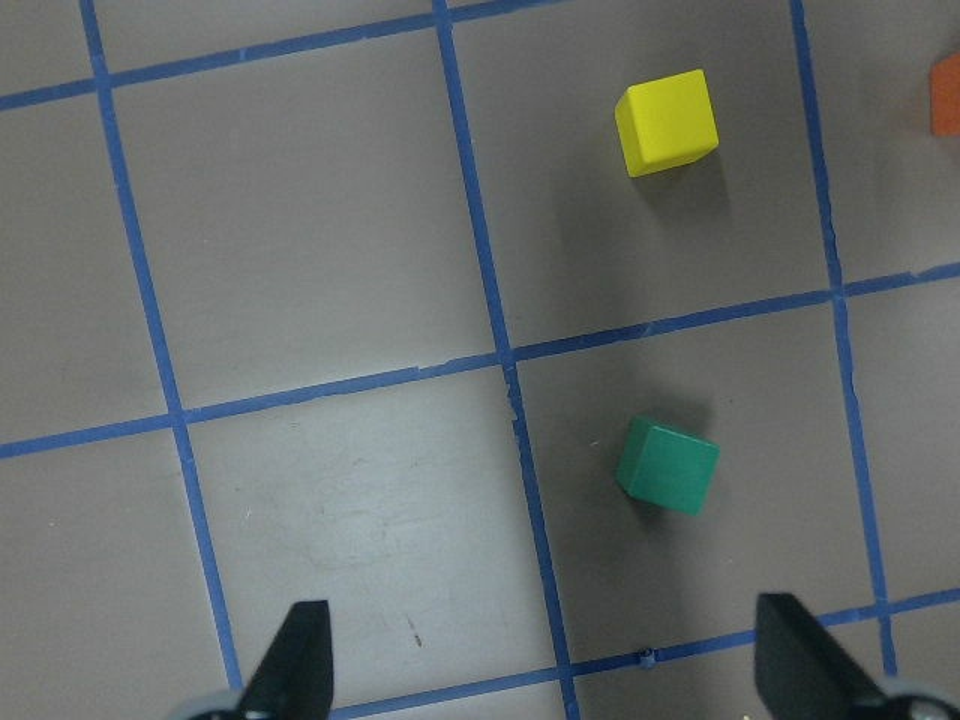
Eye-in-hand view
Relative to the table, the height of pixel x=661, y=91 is 4.9 centimeters.
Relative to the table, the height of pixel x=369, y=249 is 0.0 centimeters.
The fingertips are 34.0 centimeters off the table.
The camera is 49.5 centimeters above the table.
